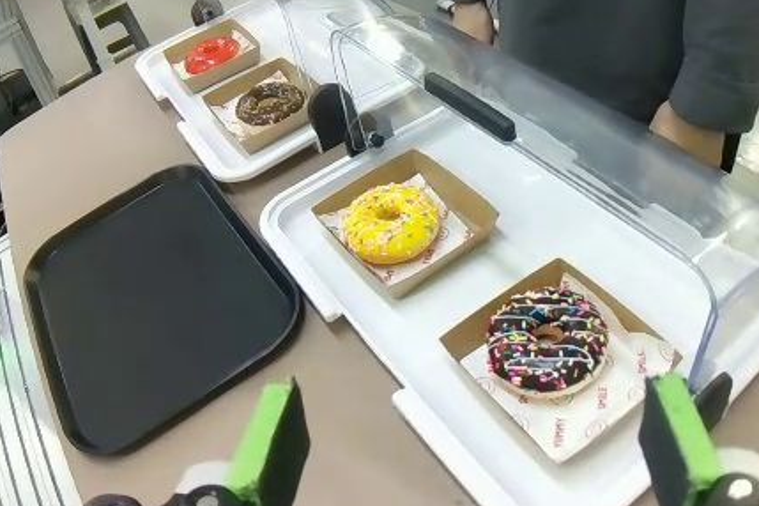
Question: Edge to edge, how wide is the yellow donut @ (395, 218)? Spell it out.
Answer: nine centimetres

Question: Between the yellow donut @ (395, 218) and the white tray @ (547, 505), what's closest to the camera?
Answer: the white tray

